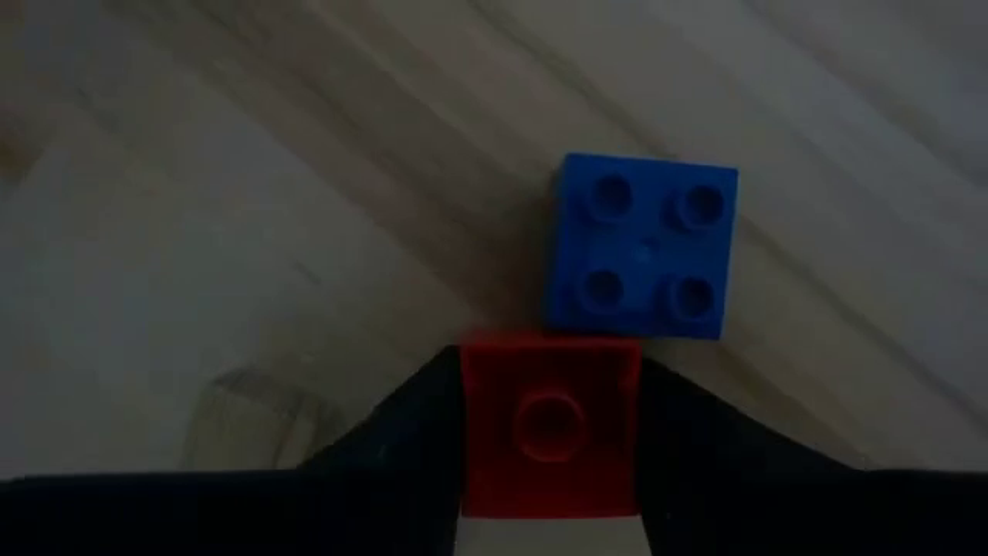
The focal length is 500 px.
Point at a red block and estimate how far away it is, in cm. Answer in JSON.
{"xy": [550, 385], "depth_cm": 8.9}
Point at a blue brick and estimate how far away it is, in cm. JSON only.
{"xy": [636, 284], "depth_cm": 8.7}
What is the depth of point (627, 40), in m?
0.106
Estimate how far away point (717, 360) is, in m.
0.110
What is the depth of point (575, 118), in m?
0.107
